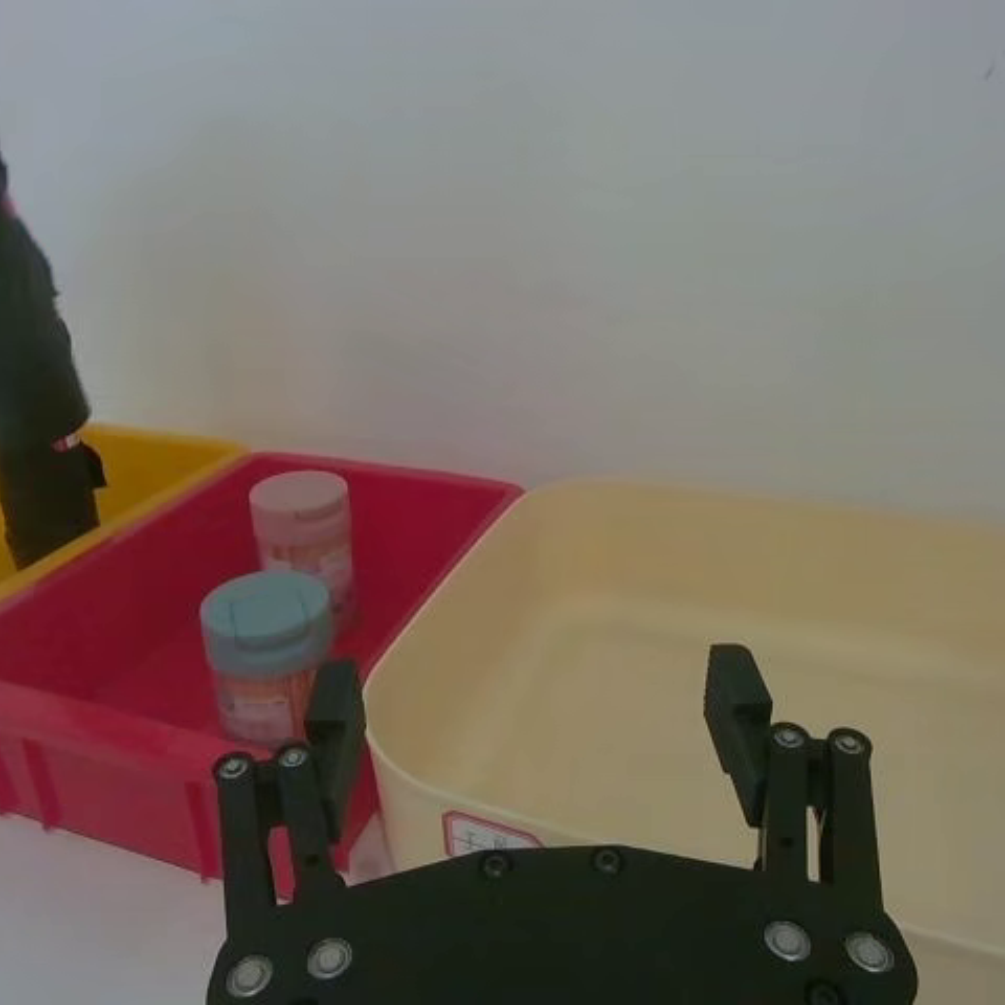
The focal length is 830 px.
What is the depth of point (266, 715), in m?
0.311
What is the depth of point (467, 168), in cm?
46.6
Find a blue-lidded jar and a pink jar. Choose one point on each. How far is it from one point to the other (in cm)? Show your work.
Blue-lidded jar: pixel (266, 622), depth ≈ 30.5 cm
Pink jar: pixel (300, 507), depth ≈ 39.8 cm
Offset across the image ≈ 4.4 cm
Depth offset = 39.8 - 30.5 = 9.3 cm
Distance = √(offset across the image² + depth offset²) = √(4.4² + 9.3²) = 10.3 cm
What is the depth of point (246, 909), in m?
0.123
